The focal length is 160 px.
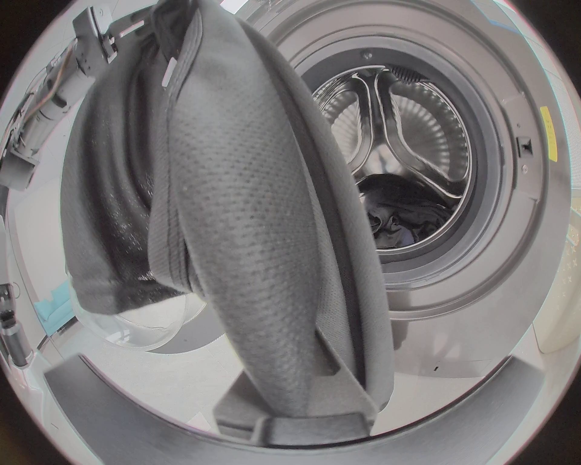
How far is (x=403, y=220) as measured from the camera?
287 millimetres

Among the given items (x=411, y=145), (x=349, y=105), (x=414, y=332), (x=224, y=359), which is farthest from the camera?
(x=224, y=359)

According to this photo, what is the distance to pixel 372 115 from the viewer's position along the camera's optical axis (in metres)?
0.322

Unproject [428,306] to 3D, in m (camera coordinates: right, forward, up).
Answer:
(0.197, 0.167, -0.108)

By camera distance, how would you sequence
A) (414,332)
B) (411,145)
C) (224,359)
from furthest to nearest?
(224,359), (411,145), (414,332)

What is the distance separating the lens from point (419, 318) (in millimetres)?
176

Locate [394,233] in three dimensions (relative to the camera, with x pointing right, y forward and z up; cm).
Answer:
(20.8, 28.1, -0.4)

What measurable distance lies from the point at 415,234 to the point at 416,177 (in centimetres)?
16.8

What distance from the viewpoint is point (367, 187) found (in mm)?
413

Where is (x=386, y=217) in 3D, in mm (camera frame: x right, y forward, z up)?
(196, 291, 30)

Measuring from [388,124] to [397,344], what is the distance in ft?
1.613

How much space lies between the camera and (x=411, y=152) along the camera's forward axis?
0.993 ft

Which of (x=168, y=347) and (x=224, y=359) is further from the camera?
(x=224, y=359)

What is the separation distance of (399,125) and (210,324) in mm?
616

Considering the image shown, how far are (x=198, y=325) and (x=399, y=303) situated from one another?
0.354 meters

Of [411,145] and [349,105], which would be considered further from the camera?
[349,105]

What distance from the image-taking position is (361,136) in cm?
36.5

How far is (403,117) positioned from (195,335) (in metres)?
0.674

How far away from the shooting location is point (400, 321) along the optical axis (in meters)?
0.199

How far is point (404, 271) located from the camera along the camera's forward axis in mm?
178

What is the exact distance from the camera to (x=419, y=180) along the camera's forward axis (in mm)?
321

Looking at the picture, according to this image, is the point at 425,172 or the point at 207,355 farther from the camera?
the point at 207,355

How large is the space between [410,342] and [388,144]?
441mm
